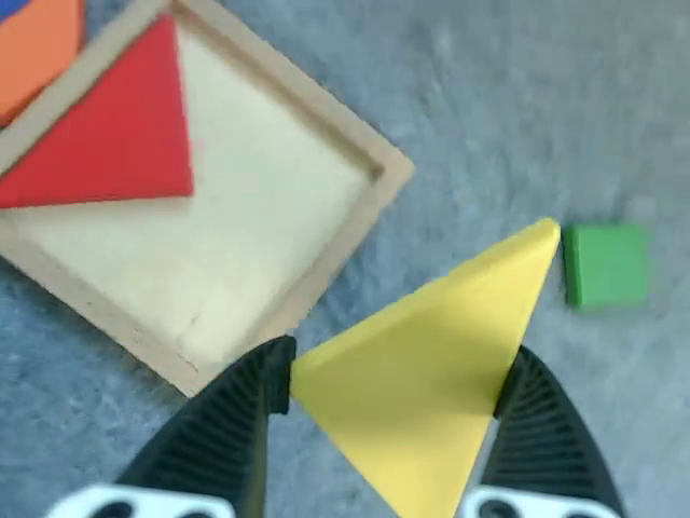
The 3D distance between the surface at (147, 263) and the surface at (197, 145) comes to 5 cm.
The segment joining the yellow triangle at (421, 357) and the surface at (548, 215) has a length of 13 cm.
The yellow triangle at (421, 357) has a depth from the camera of 10 cm.
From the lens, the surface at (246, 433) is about 9 cm away.
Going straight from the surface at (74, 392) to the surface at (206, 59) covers 13 cm.
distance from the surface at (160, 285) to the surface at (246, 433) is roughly 10 cm
